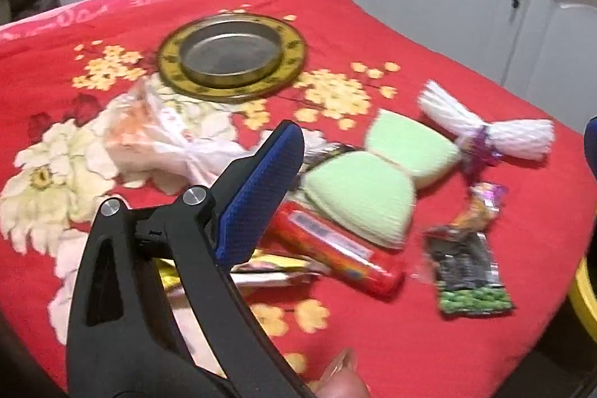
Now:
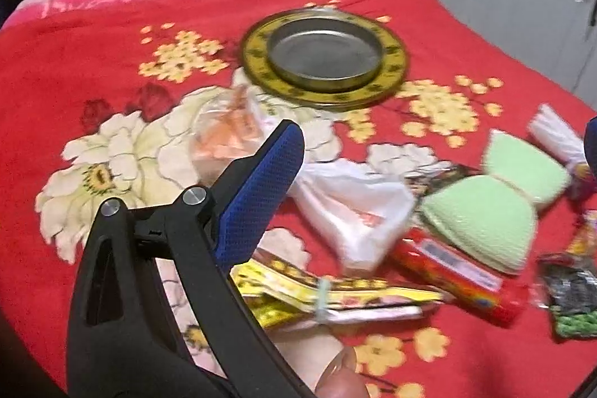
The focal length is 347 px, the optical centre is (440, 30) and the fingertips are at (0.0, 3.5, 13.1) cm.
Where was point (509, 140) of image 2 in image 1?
[395, 119]
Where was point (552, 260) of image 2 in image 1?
[431, 233]
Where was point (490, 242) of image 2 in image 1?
[364, 215]
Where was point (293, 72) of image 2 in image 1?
[200, 72]
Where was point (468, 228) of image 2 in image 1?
[343, 201]
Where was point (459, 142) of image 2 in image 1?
[350, 124]
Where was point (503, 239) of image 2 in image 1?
[377, 211]
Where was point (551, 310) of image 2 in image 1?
[435, 285]
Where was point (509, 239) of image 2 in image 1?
[384, 211]
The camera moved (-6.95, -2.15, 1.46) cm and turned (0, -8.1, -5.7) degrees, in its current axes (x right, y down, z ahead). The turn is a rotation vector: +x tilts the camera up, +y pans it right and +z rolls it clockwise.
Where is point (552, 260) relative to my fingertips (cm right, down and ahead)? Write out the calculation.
In image 1: (431, 233)
Lens distortion: too large to triangulate
Depth by eye ≈ 19.8 cm
Right of the camera ≈ 8.1 cm
Down from the camera ≈ 16.5 cm
From the fingertips = (right, down, depth) - fingertips = (8.1, 16.5, 19.8) - (0.0, 3.5, 13.1) = (8.1, 13.0, 6.7) cm
If I closed now, would that point be between the fingertips? no
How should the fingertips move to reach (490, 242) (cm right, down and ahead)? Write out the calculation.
In image 1: (364, 215)
Lens distortion: too large to triangulate
Depth by eye ≈ 20.3 cm
Right of the camera ≈ 3.4 cm
Down from the camera ≈ 14.5 cm
From the fingertips = (right, down, depth) - fingertips = (3.4, 14.5, 20.3) - (0.0, 3.5, 13.1) = (3.4, 11.0, 7.2) cm
If I closed now, would that point be between the fingertips? no
